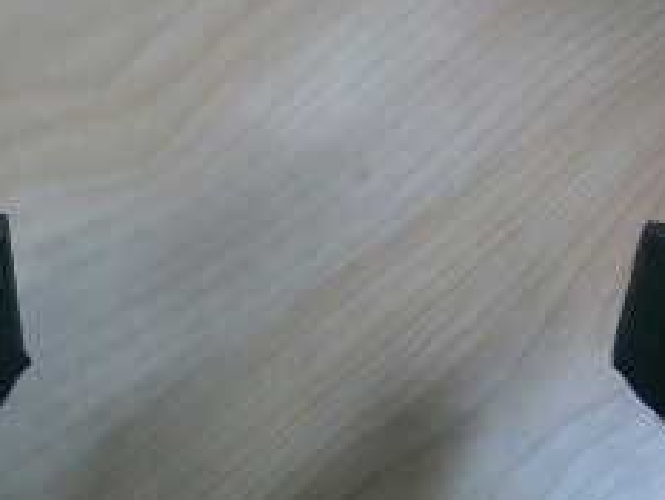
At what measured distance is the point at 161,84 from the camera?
0.494 ft

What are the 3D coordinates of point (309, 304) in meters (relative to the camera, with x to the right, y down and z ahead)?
(-0.005, 0.012, 0.134)

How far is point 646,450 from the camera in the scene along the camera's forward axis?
13.3 centimetres

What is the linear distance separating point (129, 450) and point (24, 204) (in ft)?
0.196

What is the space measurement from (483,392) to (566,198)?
53mm

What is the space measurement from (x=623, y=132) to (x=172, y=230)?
115 millimetres

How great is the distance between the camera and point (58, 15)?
6.08 inches

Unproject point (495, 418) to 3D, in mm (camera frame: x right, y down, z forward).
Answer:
(32, 34, 131)

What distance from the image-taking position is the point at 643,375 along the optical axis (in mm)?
89

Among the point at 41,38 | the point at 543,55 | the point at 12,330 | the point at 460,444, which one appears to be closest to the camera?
the point at 12,330

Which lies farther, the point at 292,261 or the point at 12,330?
the point at 292,261

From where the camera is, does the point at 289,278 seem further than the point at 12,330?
Yes

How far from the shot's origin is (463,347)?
0.136 m

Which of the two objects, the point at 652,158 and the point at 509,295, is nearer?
the point at 509,295

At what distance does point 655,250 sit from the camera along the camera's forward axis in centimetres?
8.4

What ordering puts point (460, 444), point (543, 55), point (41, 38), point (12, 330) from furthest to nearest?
point (543, 55) → point (41, 38) → point (460, 444) → point (12, 330)

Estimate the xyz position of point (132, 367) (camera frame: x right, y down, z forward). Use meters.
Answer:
(-0.041, 0.024, 0.123)

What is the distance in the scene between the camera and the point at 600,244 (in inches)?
5.94

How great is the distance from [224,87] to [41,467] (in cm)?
9.6

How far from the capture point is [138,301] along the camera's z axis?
0.422 ft

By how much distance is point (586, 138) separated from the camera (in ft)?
0.532

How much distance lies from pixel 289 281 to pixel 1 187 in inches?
2.74

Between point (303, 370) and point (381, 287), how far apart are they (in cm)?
2.5
